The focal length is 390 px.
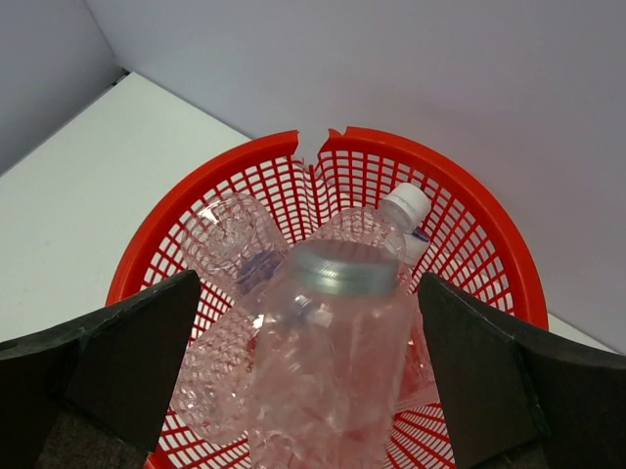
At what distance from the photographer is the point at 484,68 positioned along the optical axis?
24.5 cm

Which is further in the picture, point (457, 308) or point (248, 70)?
point (248, 70)

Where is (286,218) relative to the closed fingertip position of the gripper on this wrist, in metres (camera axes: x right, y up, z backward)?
(-0.024, 0.030, -0.174)

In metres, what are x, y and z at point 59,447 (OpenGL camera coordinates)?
(-0.051, -0.042, -0.074)

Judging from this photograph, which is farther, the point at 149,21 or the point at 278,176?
the point at 149,21

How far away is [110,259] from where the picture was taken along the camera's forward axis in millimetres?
484

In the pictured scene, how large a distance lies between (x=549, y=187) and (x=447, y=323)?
225 millimetres

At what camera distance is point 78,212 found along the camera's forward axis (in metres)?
0.520

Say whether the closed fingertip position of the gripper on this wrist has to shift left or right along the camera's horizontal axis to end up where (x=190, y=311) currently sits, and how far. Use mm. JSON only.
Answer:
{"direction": "left", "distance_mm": 43}

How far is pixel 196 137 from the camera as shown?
56.1 centimetres

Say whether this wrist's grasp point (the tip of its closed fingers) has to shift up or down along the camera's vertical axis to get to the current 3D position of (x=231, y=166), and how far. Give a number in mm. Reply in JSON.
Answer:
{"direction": "up", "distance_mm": 64}

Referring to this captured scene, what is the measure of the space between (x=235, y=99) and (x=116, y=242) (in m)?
0.241

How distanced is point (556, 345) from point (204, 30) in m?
0.454

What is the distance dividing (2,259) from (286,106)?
1.383 ft

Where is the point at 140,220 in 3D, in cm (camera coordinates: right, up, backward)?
(-24.0, 1.5, -50.6)

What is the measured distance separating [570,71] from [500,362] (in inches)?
8.09

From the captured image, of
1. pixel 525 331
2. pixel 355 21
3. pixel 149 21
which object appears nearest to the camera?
pixel 525 331

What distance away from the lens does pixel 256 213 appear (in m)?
0.272

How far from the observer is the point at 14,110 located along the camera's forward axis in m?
0.571

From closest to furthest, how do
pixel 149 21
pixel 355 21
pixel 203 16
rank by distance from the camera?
pixel 355 21 → pixel 203 16 → pixel 149 21

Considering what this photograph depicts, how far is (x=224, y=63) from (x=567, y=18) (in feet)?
1.162

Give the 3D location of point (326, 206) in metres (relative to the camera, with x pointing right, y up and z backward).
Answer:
(0.004, 0.021, -0.322)

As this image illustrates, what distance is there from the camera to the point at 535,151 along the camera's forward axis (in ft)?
0.883

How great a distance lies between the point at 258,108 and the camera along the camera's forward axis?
0.474m

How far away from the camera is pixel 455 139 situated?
0.308 meters

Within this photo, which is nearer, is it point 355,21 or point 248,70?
point 355,21

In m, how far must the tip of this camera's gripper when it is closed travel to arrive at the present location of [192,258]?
0.138
